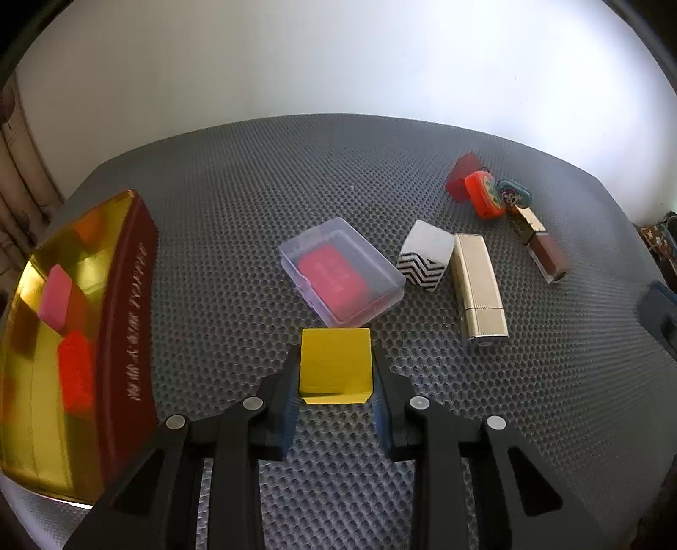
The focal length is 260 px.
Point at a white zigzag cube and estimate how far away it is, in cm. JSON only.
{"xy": [425, 254], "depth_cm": 14.7}
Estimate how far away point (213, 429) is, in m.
0.06
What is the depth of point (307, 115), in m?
0.36
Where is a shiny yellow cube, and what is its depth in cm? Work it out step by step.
Pixel: (335, 366)
Edges: (300, 366), (372, 366)
Size in pixels = 372 − 300 = 72 px
Actual size ≈ 2.8 cm
Depth = focal length × actual size / size in pixels = 260 × 2.8 / 72 = 10.1 cm
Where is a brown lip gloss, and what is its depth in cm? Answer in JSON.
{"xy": [540, 241], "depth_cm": 17.2}
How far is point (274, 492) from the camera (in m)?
0.10
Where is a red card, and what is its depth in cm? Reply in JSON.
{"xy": [343, 275], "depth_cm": 14.9}
